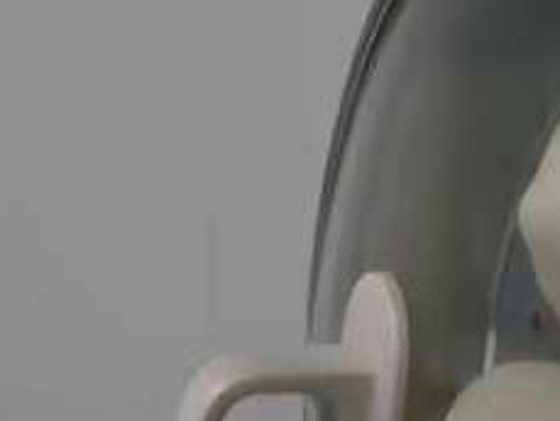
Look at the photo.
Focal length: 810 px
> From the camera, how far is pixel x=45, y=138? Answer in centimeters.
47
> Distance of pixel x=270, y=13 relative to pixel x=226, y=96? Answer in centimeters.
6
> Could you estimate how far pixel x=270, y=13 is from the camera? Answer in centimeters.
50
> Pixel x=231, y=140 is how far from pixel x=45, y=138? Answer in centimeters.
11
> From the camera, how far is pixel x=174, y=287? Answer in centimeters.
48
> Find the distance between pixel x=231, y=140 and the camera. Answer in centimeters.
49
